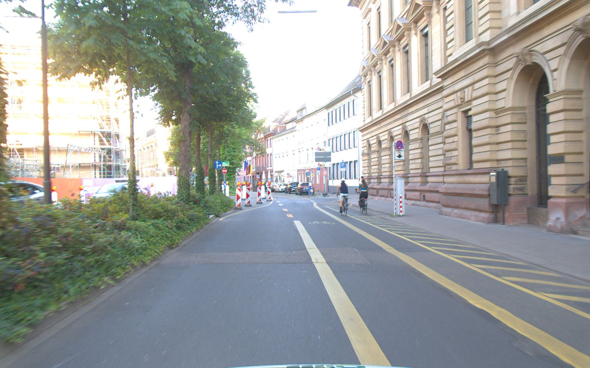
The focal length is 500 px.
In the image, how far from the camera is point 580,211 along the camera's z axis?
1289cm

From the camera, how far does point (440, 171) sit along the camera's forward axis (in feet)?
78.6

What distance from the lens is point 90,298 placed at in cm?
639

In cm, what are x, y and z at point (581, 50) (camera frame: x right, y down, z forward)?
(714, -316, 1258)

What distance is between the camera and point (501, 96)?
16235 millimetres

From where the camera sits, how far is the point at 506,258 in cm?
1001

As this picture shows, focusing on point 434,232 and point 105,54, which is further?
point 434,232

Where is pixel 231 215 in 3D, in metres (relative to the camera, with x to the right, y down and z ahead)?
(-3.14, 1.49, 22.71)

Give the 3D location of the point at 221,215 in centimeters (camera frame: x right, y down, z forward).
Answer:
(-346, 143, 2188)

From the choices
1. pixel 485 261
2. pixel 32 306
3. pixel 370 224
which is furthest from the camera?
pixel 370 224

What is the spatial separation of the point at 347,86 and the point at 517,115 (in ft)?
163

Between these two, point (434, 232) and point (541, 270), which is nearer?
point (541, 270)

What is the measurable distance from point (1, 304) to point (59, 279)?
121 cm

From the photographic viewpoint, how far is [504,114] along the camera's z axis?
53.8 feet

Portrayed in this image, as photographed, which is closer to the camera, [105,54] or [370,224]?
[105,54]

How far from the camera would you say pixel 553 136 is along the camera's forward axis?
13.6m

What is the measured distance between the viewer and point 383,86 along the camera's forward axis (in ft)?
116

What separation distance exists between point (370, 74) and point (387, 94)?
5.45m

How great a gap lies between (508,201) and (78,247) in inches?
520

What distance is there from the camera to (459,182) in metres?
19.5

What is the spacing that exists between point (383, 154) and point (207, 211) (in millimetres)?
17549

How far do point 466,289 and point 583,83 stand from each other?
863 cm

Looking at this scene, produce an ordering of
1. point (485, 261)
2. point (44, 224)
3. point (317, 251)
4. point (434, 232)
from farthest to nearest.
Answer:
point (434, 232)
point (317, 251)
point (485, 261)
point (44, 224)
